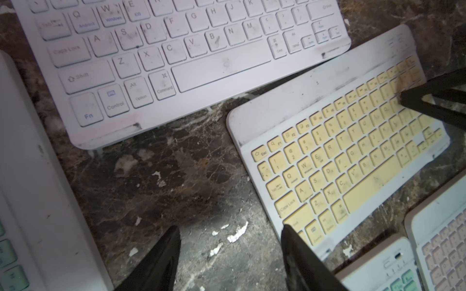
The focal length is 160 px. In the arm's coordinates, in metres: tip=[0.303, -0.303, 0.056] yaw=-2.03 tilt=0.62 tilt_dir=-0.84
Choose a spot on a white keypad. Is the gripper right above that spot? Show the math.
White keypad: pixel (176, 50)
Going straight down, the gripper lands at: (217, 212)
Error right in the image ≈ -0.034 m
Error up in the image ≈ 0.119 m
Image right, in the arm's axes = (cos(yaw), sin(yaw)) = (cos(-2.03), sin(-2.03)) = (-0.443, -0.896)
Image up, in the arm's axes = (-sin(yaw), cos(yaw)) = (0.896, -0.443)
Move = error right * image right + error up * image up = -0.034 * (-0.443, -0.896) + 0.119 * (0.896, -0.443) = (0.122, -0.022) m
Target = tip + move = (0.303, -0.303) + (0.122, -0.022) = (0.425, -0.325) m
Length of the move = sqrt(0.122^2 + (-0.022)^2) = 0.124 m
Lined up (within 0.02 m)? 0.124 >= 0.02, so no
